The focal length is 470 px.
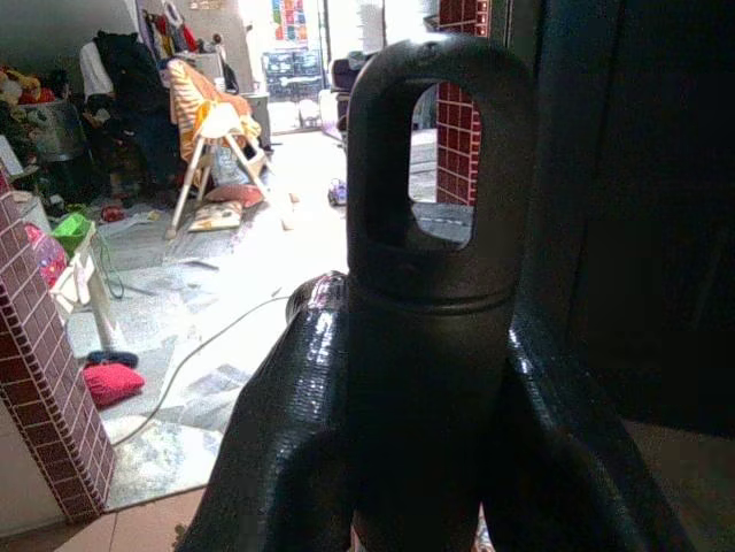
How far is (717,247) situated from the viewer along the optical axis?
90.1cm

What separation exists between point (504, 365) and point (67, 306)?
127.1cm

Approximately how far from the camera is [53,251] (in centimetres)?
112.8

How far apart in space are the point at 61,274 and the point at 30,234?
11.4 cm

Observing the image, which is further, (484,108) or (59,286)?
(59,286)

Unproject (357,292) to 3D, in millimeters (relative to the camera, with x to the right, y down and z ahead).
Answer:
(-1, 3, 63)

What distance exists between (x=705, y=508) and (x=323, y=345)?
1171 millimetres

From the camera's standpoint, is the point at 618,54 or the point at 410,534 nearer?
the point at 410,534

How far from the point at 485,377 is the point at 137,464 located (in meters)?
1.25

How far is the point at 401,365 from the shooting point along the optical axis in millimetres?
60

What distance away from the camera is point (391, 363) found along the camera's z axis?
0.199 ft

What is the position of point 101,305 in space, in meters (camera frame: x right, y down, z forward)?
(-0.803, 0.106, 1.417)

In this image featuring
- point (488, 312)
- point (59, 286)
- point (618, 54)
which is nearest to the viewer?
point (488, 312)

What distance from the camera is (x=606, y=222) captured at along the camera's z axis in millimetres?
944

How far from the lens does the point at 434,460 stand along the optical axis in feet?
0.21

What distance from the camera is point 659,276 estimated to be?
0.96 meters

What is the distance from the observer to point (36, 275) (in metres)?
0.90

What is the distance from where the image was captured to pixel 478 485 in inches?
2.76

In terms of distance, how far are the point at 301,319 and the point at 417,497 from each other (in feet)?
0.10

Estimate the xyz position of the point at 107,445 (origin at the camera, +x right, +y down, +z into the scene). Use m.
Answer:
(-0.601, 0.405, 1.083)

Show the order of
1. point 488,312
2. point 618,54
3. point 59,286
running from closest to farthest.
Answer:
point 488,312 < point 618,54 < point 59,286

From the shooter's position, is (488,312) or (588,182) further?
(588,182)
